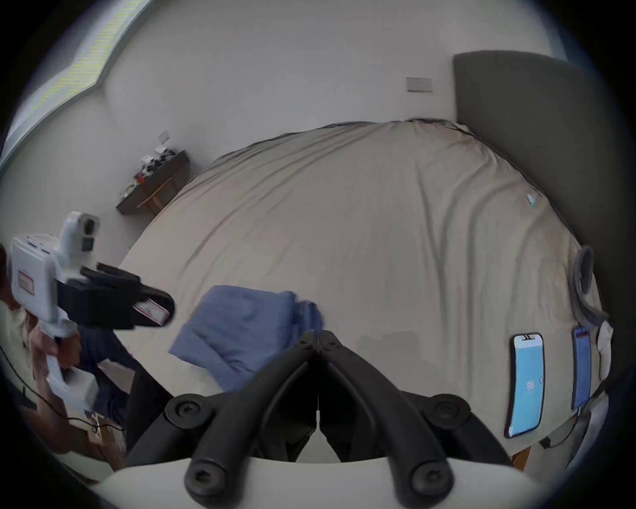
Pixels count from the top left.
How far does the spot at [316, 264] lie from the point of view of this shot? Roughly is fine. Reply in plain English. Its depth is about 0.37 m.
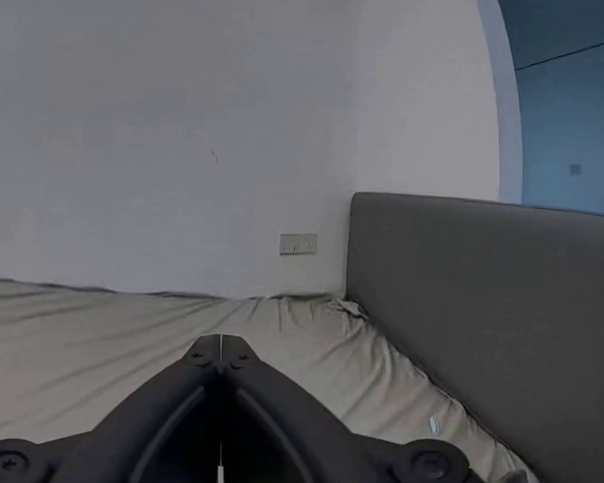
How far does the spot at [436, 99] lie from the point of view of this shot? Roughly is fine. Reply in plain English. Its depth is about 0.89 m.
